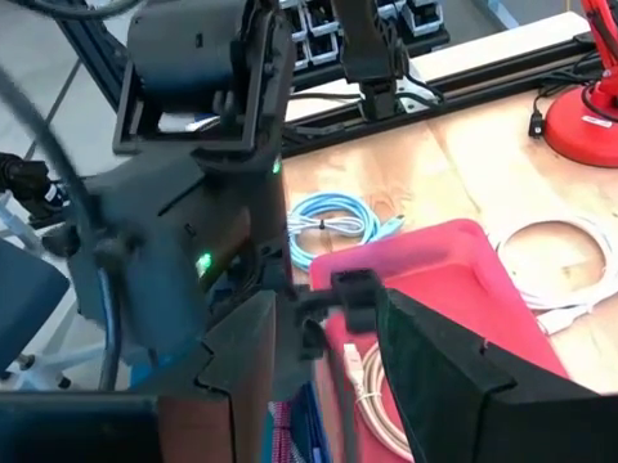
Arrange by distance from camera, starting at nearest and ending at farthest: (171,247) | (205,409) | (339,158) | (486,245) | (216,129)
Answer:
(205,409), (171,247), (216,129), (486,245), (339,158)

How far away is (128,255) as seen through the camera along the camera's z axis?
0.157 metres

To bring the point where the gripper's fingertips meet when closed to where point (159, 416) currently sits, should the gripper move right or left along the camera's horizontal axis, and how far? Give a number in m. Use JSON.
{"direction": "left", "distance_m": 0.016}

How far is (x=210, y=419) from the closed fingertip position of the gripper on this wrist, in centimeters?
6.4

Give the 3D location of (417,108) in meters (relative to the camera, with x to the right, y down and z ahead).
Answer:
(0.171, -0.195, 0.672)

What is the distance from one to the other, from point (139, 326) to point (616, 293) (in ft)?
1.525

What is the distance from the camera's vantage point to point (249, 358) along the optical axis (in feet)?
0.225

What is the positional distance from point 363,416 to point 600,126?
46.9 cm

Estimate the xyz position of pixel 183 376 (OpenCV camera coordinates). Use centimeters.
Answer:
(-1.9, 2.1, 6.0)

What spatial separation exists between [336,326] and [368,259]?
8.3cm

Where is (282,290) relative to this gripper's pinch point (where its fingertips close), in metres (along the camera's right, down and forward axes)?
(-0.019, 0.013, 0.121)

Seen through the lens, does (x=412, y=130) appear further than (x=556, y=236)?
Yes

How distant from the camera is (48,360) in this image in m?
1.352

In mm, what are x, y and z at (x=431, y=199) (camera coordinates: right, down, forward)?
(164, -42, 569)

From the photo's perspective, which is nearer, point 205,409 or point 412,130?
point 205,409

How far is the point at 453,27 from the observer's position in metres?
2.422

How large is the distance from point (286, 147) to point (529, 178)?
35.5 centimetres

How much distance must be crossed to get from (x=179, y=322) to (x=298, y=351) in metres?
0.078

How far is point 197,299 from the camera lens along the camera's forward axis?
0.544 feet

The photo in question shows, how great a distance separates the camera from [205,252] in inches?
6.78

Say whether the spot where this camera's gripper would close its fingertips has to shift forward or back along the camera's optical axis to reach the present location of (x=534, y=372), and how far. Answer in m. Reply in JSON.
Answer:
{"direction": "back", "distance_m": 0.045}

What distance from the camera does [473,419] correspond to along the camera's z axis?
6.2 cm

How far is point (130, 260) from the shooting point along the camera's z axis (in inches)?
6.20

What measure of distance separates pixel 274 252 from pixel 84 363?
1.532m

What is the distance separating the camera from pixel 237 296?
0.725 feet

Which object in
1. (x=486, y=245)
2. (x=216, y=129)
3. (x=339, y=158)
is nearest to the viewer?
(x=216, y=129)

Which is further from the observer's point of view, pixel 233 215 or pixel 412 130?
pixel 412 130
